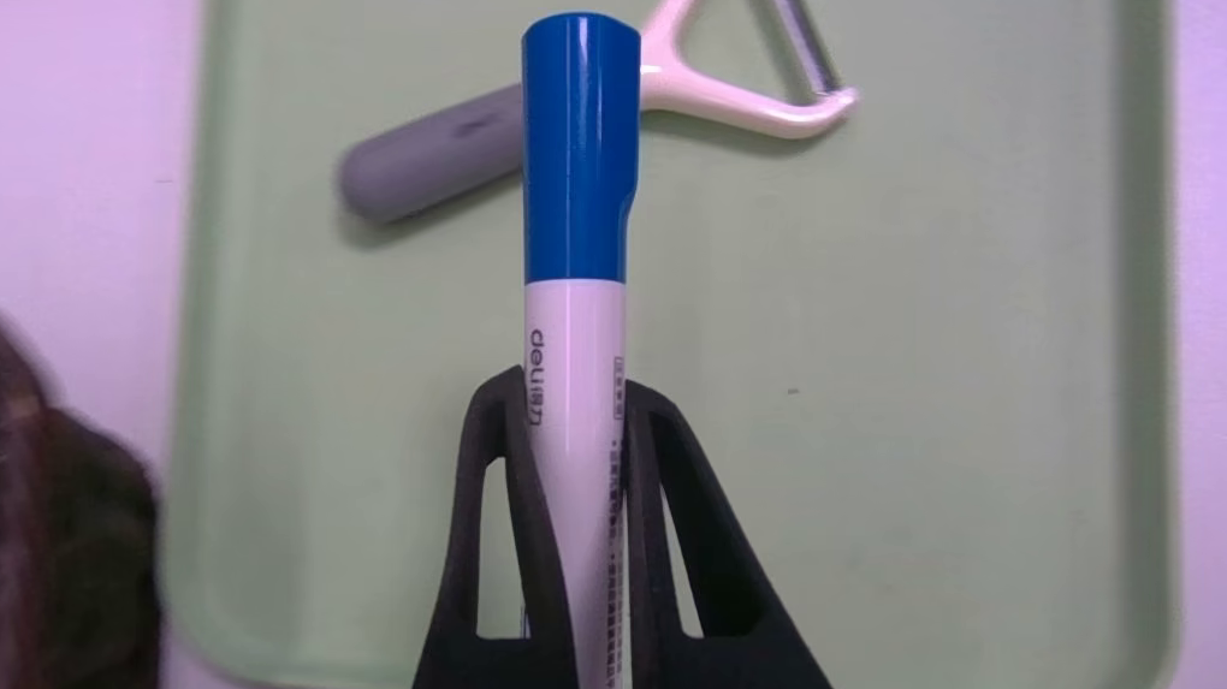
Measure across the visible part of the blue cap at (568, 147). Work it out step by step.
Actual size ≈ 1.8 cm
Endpoints: (523, 148), (637, 147)
Size in pixels = √((637 - 523)² + (148 - 147)²) = 114 px
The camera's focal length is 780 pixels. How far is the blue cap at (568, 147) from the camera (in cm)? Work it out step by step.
Depth = focal length × actual size / size in pixels = 780 × 1.8 / 114 = 12.3 cm
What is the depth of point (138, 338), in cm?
26.0
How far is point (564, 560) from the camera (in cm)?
12.3
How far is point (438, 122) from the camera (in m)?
0.215
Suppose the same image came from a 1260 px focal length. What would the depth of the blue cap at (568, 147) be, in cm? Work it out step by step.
Depth = focal length × actual size / size in pixels = 1260 × 1.8 / 114 = 19.9 cm
